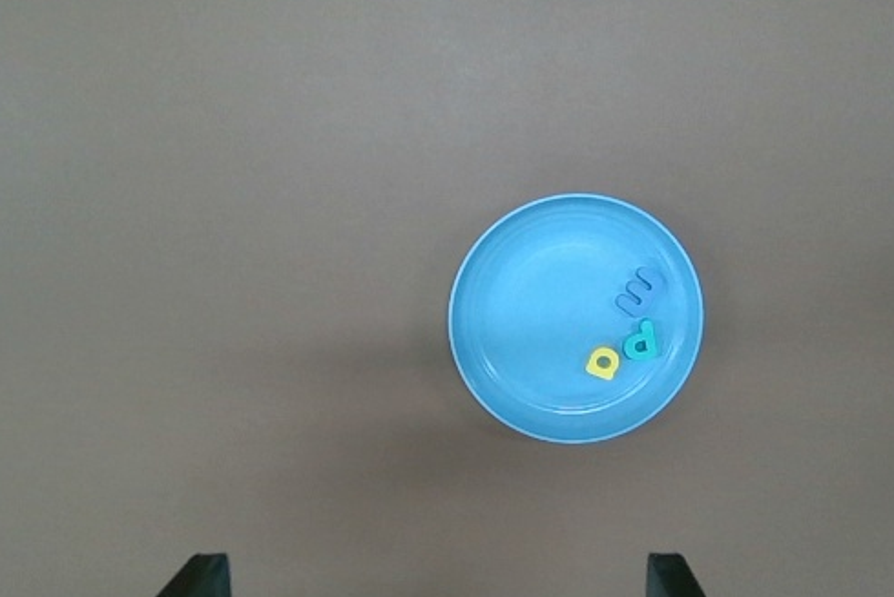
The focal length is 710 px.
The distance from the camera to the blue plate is 56.5 cm.
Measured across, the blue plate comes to 19.6 cm.
